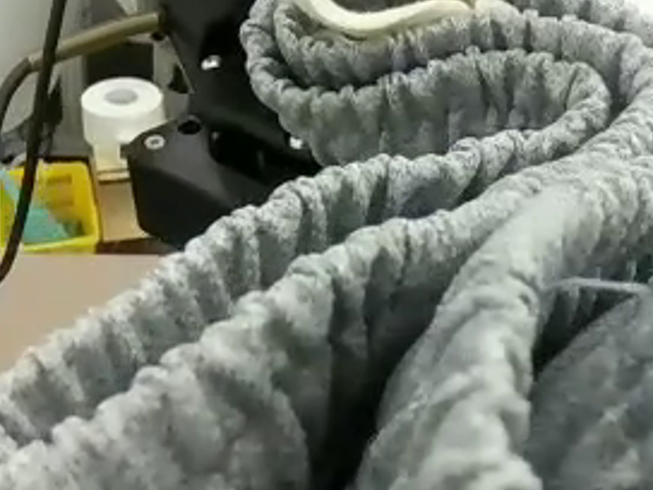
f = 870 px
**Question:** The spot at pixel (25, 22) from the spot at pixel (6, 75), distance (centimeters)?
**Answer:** about 2 centimeters

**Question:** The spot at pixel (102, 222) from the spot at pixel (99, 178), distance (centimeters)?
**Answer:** about 11 centimeters

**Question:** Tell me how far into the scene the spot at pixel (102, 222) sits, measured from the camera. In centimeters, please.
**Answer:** about 201 centimeters

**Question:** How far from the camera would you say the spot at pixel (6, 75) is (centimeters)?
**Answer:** about 29 centimeters

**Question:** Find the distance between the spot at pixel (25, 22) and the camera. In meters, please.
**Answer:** about 0.28 meters

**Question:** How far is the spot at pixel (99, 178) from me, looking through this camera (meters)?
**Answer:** about 2.04 meters

